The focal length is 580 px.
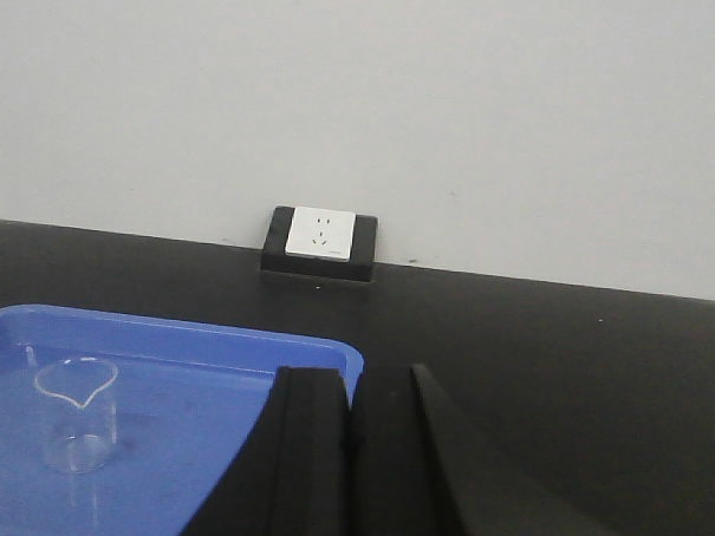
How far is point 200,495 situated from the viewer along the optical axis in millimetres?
375

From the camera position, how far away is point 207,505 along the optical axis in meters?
0.077

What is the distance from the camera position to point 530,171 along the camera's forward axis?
80.8 cm

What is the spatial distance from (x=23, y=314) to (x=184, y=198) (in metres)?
0.364

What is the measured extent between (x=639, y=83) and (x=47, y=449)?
76.8cm

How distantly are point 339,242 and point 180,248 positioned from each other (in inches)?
8.93

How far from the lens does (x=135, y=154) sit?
0.835m

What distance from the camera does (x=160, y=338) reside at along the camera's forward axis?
1.704 feet

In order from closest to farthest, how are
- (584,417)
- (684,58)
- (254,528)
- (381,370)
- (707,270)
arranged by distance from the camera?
(254,528) < (381,370) < (584,417) < (684,58) < (707,270)

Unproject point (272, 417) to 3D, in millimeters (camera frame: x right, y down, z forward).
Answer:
(-14, 25, 98)

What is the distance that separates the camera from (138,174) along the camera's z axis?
844 millimetres

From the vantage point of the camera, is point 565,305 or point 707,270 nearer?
point 565,305

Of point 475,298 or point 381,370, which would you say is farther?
point 475,298

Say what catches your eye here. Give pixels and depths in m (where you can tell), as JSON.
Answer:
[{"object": "small clear glass beaker", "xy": [78, 417]}, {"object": "bright blue plastic tray", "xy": [207, 345], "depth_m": 0.519}]

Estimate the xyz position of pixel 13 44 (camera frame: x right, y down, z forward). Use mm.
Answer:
(-474, -310, 802)

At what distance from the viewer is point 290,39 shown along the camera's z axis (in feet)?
2.541

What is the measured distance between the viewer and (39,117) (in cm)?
83.0

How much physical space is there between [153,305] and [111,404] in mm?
264
